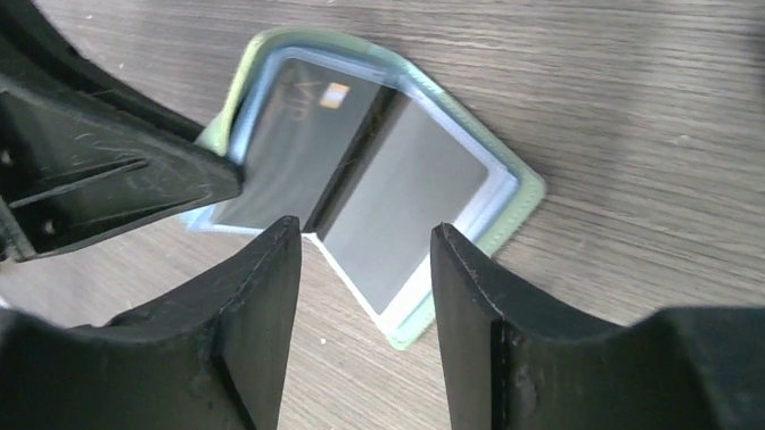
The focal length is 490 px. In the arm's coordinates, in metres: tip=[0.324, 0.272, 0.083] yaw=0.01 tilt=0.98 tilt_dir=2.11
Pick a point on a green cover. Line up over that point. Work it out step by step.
Green cover: pixel (280, 36)
Where the gripper would land: (465, 205)
Error right in the picture ≈ -0.034 m
Error up in the picture ≈ 0.061 m
Picture right, in the arm's axes = (cos(yaw), sin(yaw)) = (cos(0.01), sin(0.01)) = (1.000, 0.010)
Picture up, in the arm's axes = (-sin(yaw), cos(yaw)) = (-0.010, 1.000)
Move = error right × picture right + error up × picture up = -0.034 × (1.000, 0.010) + 0.061 × (-0.010, 1.000) = (-0.035, 0.061) m
New position = tip + move = (0.324, 0.272) + (-0.035, 0.061) = (0.289, 0.333) m
Length of the move = √((-0.035)² + 0.061²) = 0.070 m
Already lined up (within 0.02 m)? 0.070 ≥ 0.02, so no
